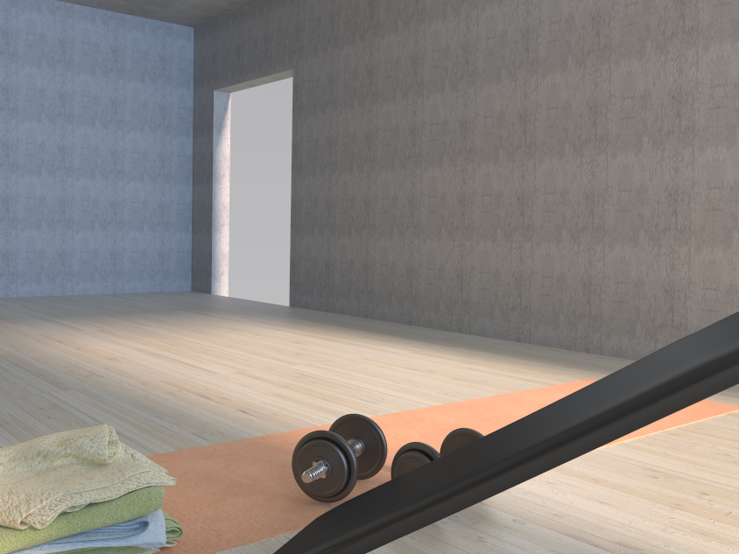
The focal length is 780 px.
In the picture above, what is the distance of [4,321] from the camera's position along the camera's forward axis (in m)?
5.31

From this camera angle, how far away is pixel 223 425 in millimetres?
2625

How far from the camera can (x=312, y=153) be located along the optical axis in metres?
6.48

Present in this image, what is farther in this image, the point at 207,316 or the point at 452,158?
the point at 207,316

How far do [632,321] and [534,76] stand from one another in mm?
1582

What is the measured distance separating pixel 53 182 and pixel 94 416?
518 centimetres

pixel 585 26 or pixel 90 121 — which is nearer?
pixel 585 26

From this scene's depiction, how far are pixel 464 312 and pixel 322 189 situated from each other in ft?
6.06

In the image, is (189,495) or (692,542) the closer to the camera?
(692,542)

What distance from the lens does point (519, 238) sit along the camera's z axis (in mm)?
4785

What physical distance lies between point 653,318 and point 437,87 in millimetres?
2198

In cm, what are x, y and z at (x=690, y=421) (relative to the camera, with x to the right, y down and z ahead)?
(116, 52, 282)

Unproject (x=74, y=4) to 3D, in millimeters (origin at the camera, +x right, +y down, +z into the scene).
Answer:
(-2791, -2580, 7313)

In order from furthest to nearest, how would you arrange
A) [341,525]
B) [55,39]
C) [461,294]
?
[55,39] → [461,294] → [341,525]

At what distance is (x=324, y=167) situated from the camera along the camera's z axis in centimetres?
635

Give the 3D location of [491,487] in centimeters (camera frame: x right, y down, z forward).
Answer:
(17, 29, 107)

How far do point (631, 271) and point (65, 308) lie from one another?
4376mm

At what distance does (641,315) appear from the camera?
415 centimetres

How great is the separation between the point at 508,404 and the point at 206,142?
5693 millimetres

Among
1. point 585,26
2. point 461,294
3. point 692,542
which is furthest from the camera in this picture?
point 461,294

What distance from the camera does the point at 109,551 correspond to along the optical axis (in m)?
1.51

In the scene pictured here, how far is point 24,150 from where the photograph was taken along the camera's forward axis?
7.11 meters

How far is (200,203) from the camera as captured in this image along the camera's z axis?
26.4 ft
